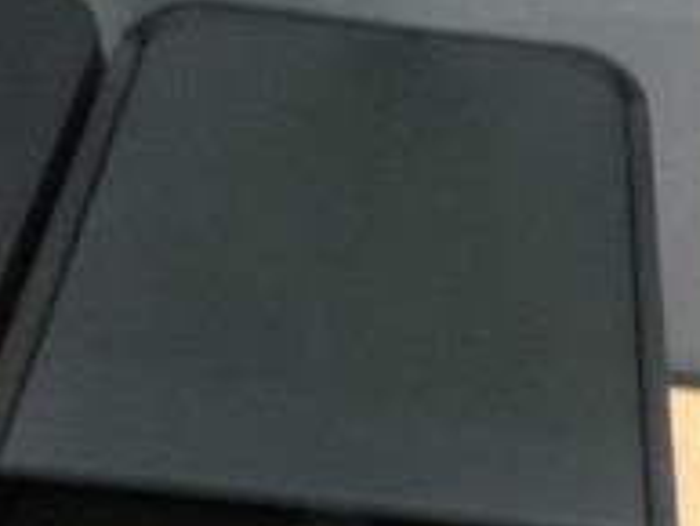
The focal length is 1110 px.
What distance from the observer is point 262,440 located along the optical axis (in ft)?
0.62

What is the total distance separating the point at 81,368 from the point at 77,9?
95mm

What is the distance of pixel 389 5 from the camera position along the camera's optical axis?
1.359ft

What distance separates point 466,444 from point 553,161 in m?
0.07

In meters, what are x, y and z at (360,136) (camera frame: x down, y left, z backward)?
(-0.027, -0.002, -0.236)

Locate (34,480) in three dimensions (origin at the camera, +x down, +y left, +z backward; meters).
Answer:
(0.036, 0.052, -0.187)

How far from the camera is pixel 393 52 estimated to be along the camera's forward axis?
25.2 cm

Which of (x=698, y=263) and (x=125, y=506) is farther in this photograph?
(x=698, y=263)

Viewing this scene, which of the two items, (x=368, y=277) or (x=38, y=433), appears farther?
(x=368, y=277)

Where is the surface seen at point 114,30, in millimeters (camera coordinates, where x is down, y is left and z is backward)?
(-90, 91, -439)

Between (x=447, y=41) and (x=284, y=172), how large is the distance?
5.5cm

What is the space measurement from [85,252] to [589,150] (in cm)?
10.6

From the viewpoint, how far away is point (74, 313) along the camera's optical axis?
204 mm

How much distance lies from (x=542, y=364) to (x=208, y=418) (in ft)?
0.20

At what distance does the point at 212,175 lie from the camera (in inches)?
8.93

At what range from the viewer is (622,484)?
0.19 metres

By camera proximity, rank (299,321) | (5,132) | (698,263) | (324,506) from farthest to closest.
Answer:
1. (698,263)
2. (5,132)
3. (299,321)
4. (324,506)

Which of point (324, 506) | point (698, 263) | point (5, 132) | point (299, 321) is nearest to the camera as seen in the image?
point (324, 506)

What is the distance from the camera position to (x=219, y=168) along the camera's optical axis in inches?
8.97

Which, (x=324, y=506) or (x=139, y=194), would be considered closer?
(x=324, y=506)

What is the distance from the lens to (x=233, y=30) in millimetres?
253

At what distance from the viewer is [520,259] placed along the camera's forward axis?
21.7cm

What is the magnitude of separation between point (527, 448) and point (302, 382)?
4.1 cm
